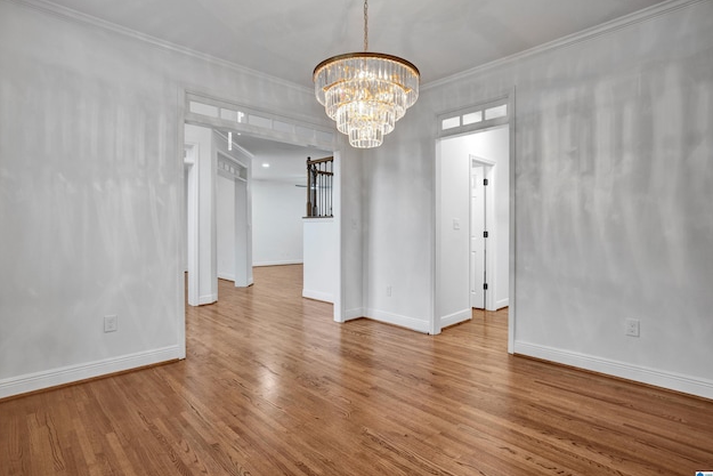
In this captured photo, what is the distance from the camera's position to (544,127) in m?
3.34

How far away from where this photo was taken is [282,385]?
9.25 ft

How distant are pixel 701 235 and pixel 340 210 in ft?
11.0

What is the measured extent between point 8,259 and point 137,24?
6.49 ft

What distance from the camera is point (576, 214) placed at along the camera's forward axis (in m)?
3.16

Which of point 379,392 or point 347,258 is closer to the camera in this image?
point 379,392

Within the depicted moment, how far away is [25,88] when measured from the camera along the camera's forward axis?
2680 mm

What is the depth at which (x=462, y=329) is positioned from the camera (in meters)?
4.42

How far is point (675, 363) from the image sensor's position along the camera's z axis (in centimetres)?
271

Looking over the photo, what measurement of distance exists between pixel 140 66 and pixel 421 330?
371 cm

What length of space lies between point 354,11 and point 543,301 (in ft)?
9.36

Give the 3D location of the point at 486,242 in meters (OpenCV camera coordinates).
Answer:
(1.85, 0.07, 5.37)

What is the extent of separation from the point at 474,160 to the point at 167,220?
3.70m

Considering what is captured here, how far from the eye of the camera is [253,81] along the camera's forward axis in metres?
3.87

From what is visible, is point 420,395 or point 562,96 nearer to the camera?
point 420,395

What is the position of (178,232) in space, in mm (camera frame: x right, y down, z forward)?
(-1571, -49, 3368)

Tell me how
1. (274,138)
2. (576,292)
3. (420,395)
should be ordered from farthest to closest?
(274,138) → (576,292) → (420,395)

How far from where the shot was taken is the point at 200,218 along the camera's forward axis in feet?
19.6

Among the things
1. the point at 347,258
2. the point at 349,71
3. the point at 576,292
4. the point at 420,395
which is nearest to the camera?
the point at 349,71

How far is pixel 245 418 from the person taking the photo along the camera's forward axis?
2322 mm

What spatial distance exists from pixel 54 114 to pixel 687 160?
4.55m

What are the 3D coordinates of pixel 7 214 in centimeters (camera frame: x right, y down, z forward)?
(-239, -16, 262)
